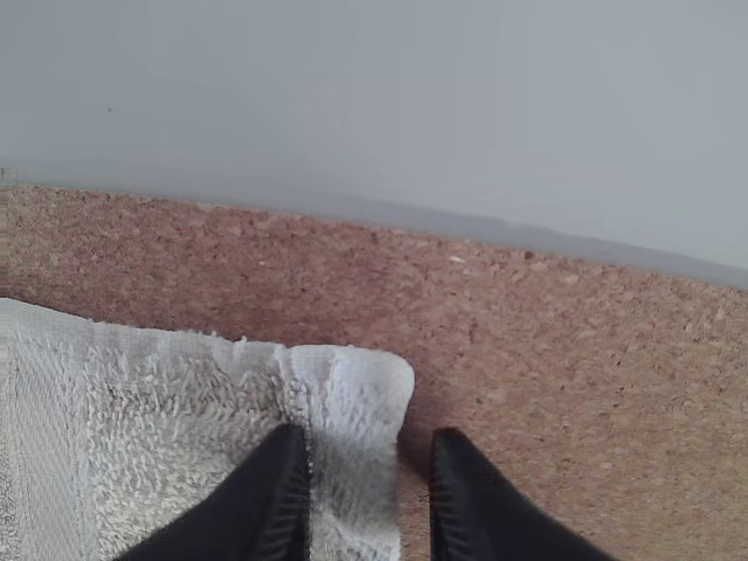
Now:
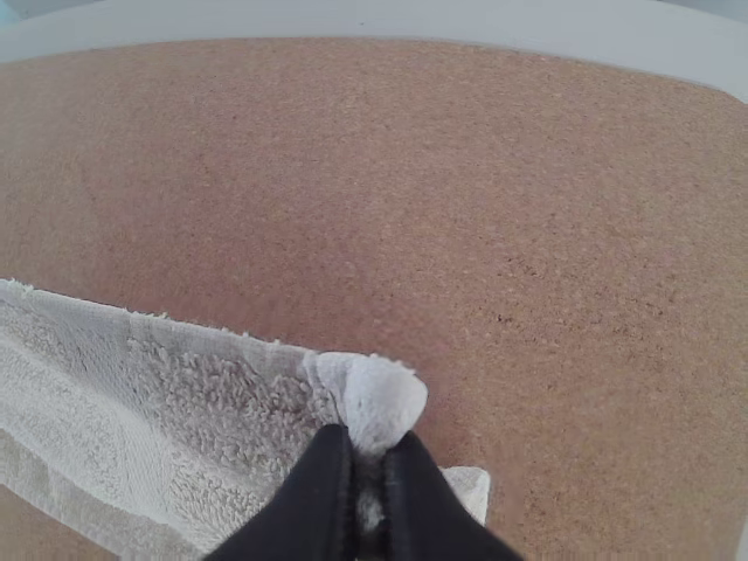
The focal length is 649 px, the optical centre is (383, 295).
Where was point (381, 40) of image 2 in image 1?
[28, 191]
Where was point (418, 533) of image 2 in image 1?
on the gripper
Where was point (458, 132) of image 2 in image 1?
hidden
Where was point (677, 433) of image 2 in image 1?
out of view
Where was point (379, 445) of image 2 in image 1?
moved
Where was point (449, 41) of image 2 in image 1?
[181, 177]
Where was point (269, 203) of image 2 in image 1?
out of view
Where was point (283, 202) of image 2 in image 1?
out of view
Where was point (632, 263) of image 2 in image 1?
out of view
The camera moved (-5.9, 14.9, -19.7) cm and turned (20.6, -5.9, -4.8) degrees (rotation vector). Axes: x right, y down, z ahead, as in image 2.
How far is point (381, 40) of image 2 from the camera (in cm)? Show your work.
In image 1: (28, 191)
Lens distortion: too large to triangulate
Estimated depth ~ 31.5 cm
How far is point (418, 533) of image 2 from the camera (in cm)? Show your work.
In image 1: it moves with the camera, so can't triangulate
Estimated depth ~ 5.8 cm
